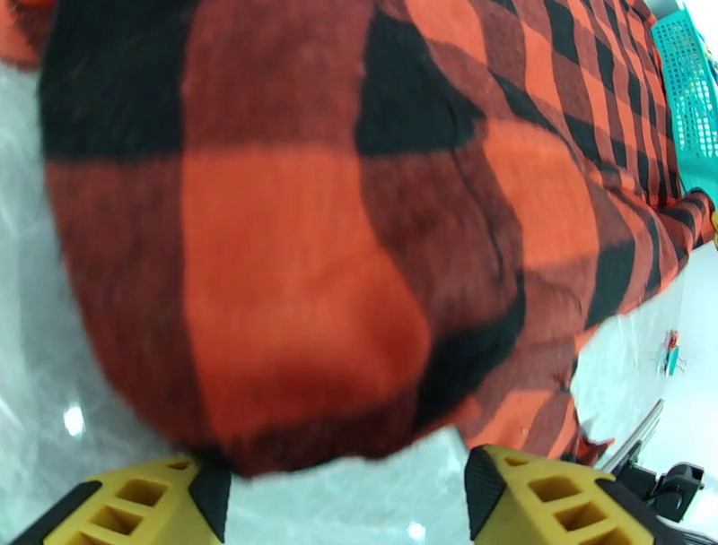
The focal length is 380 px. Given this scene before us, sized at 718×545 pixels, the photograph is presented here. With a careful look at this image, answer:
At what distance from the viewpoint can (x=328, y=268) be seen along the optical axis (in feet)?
0.340

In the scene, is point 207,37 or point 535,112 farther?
point 535,112

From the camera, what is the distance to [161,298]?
0.278 ft

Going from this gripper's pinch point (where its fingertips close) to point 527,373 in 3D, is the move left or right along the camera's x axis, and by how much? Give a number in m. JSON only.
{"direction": "right", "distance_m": 0.079}

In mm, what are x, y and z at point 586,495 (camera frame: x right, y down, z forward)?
(49, 45, 56)

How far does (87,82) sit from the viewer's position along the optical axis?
0.065 m

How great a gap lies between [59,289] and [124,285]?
18 mm

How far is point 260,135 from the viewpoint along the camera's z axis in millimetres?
90

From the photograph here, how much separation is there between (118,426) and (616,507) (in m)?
0.120

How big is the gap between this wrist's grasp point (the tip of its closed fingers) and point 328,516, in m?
0.049

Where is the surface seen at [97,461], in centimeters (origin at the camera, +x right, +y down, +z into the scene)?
(-7.1, 5.1, 7.7)

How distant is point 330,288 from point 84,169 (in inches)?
2.89

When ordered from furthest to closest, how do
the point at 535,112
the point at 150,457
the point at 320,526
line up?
the point at 535,112 > the point at 320,526 > the point at 150,457

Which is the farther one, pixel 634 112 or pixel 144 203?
pixel 634 112

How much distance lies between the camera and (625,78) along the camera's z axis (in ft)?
0.704

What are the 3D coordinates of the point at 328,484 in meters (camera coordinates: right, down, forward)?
(-0.007, 0.071, 0.117)

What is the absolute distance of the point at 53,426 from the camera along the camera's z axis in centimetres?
7.0

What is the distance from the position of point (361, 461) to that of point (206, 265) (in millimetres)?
85

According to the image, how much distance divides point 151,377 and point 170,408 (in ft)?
0.033

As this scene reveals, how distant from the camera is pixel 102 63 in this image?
0.218 feet

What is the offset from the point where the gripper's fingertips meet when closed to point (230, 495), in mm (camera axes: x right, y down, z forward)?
(-39, 19, 9)

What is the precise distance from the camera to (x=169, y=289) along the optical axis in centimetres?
8.5

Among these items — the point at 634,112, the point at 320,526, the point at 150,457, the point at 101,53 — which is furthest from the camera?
the point at 634,112

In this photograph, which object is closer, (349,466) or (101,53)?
(101,53)

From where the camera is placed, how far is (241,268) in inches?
3.64

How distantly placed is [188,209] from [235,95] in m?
0.032

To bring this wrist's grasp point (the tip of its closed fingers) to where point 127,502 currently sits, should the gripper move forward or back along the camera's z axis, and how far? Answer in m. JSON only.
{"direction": "back", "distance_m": 0.034}
